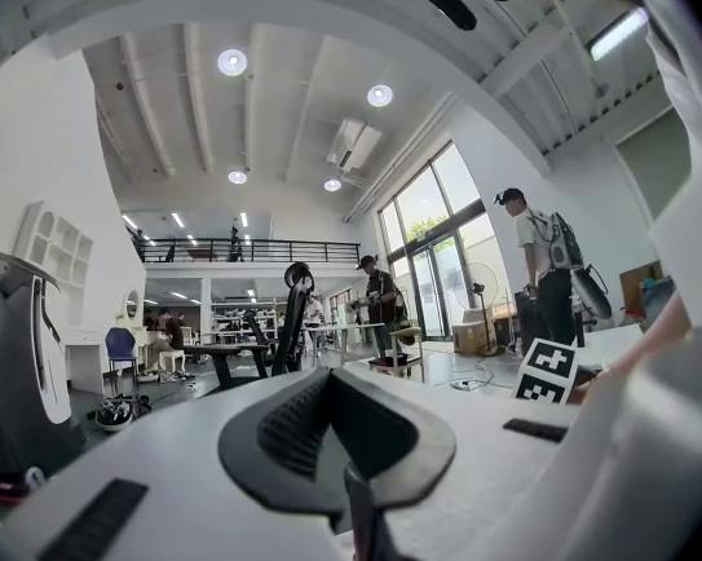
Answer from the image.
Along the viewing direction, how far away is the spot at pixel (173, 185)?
~15.1 feet
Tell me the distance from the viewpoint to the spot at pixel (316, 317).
~16.2 feet
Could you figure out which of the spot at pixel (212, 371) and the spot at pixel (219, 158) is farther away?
the spot at pixel (219, 158)
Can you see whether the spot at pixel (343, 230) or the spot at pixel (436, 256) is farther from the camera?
the spot at pixel (343, 230)
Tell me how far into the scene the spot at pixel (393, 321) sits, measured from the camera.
~7.8 feet
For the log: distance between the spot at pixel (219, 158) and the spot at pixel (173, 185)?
~6.2 feet
